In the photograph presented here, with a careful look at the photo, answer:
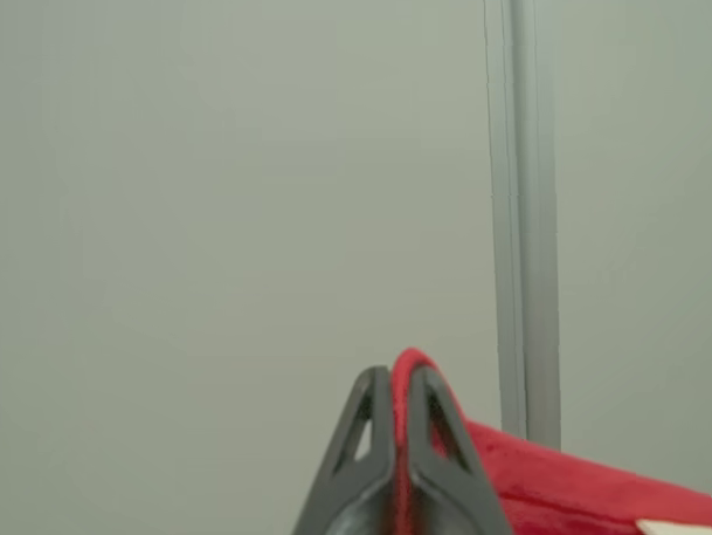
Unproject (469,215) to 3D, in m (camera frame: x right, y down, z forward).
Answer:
(0.093, -0.042, 0.466)

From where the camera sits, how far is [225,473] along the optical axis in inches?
17.55

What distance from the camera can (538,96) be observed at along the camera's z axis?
469mm

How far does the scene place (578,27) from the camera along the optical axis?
0.473 meters

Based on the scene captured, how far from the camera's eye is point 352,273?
453 millimetres

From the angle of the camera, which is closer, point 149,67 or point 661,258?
point 149,67

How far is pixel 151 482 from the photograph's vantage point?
443mm

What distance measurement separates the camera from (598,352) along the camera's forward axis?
0.481 metres

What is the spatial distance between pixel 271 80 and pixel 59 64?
139 millimetres

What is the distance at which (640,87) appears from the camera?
0.482 m

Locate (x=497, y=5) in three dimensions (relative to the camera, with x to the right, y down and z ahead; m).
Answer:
(0.113, -0.206, 0.466)

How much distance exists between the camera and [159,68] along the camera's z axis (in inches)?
16.69

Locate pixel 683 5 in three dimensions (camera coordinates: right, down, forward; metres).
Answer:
(0.280, -0.225, 0.486)

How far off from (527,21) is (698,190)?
0.211 meters

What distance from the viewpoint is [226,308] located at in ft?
1.443

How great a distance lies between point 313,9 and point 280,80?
56mm

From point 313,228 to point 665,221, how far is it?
30.8 cm

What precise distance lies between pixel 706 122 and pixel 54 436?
596 millimetres

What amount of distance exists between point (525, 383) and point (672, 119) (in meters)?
0.262
